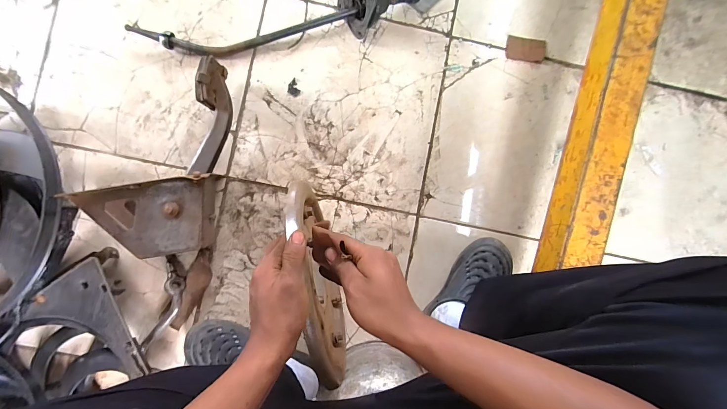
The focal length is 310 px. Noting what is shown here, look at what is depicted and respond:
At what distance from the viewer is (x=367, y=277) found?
320 millimetres

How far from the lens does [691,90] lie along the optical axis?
0.689 metres

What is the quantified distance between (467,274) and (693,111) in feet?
2.095

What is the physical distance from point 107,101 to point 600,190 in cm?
93.1

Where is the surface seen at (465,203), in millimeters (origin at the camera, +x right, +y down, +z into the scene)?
(221, -2, 674)

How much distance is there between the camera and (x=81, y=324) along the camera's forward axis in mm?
570

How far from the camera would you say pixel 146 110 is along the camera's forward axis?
63.1cm

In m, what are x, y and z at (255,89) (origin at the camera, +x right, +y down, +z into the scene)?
(-0.223, -0.238, 0.645)

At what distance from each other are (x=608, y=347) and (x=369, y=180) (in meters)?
0.460

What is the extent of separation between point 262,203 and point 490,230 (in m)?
0.486

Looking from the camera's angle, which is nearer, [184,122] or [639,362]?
[639,362]

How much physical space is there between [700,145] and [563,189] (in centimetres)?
43.4

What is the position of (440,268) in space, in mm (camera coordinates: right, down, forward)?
(169, 141, 682)

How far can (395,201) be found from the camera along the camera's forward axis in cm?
66.0

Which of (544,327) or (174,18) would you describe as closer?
(544,327)

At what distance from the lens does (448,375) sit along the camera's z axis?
0.295 m

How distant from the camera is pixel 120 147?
24.76 inches

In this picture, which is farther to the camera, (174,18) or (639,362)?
(174,18)

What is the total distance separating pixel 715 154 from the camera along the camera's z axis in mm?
698

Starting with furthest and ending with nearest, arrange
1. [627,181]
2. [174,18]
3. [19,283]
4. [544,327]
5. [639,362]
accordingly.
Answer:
[627,181]
[174,18]
[19,283]
[544,327]
[639,362]

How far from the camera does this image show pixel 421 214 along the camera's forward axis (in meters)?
0.671

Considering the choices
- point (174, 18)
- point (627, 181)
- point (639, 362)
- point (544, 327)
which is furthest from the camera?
point (627, 181)

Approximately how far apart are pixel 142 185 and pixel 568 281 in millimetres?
684
